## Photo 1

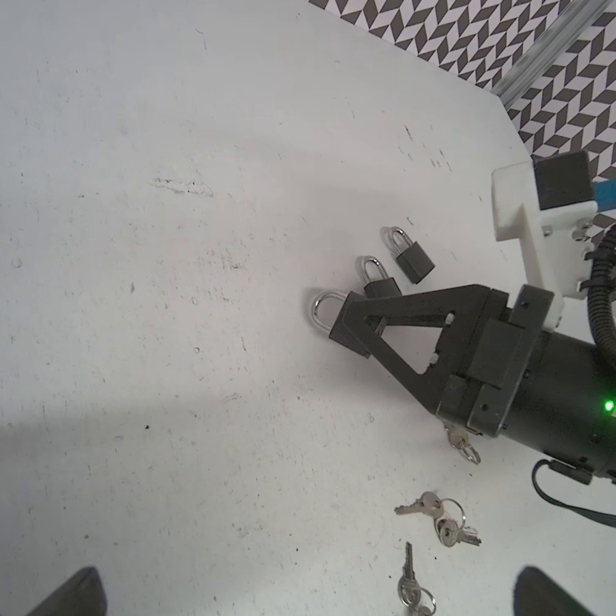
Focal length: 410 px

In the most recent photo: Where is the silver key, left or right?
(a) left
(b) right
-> (b) right
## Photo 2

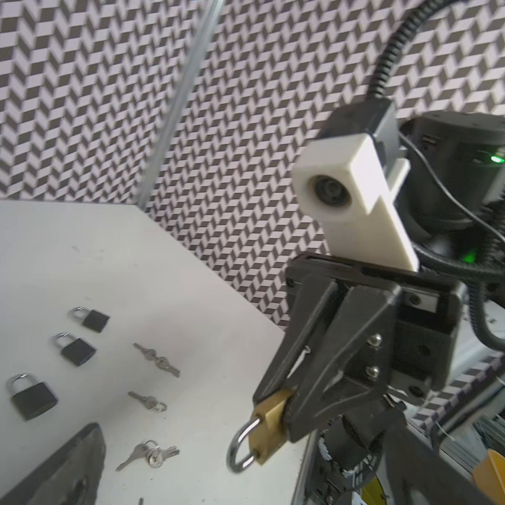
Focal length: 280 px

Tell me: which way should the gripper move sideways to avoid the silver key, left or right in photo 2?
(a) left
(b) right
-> (b) right
